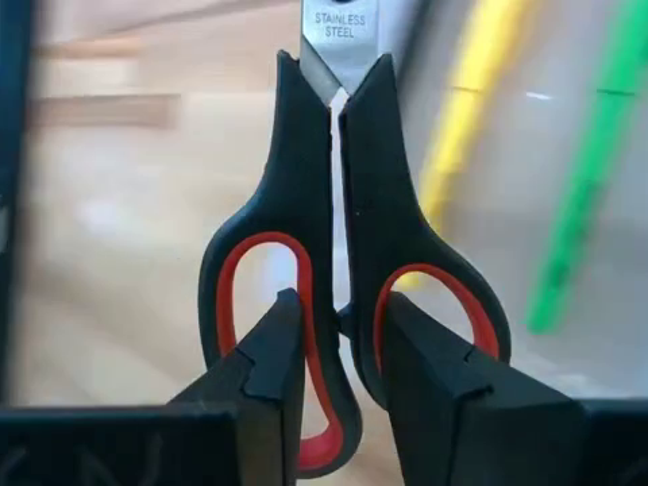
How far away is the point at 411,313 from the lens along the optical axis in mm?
91

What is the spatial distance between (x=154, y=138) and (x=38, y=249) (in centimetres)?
17.9

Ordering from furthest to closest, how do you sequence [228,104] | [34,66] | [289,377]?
[34,66]
[228,104]
[289,377]

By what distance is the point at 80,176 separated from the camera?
328mm

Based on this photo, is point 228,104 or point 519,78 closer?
point 519,78

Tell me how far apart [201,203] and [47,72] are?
23.5cm

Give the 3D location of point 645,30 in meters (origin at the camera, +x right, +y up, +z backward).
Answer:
(0.098, 0.065, -0.135)

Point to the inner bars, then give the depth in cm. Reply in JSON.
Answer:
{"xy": [338, 317], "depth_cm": 9.8}

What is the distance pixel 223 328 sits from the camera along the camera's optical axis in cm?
9.2

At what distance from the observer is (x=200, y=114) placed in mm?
251

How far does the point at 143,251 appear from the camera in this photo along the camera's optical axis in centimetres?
28.0

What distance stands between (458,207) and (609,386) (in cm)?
7.5

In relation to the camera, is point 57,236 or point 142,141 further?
point 57,236

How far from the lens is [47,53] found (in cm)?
36.3

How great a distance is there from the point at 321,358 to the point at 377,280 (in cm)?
2.1

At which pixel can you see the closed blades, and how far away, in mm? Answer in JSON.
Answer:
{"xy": [335, 33], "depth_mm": 88}

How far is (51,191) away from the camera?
355mm

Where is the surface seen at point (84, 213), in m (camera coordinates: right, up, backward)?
(-0.180, 0.022, -0.323)

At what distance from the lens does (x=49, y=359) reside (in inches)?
13.87
